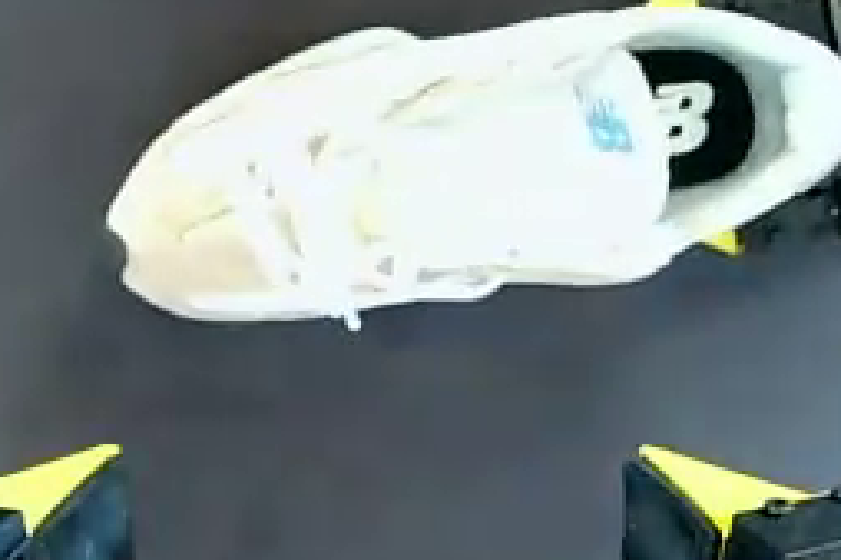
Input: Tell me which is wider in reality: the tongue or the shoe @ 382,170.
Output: the shoe
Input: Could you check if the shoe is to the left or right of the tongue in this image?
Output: left
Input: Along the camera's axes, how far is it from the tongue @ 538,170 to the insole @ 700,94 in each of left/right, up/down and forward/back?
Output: 8.4 centimetres to the right / 3.5 centimetres up / 5.0 centimetres forward
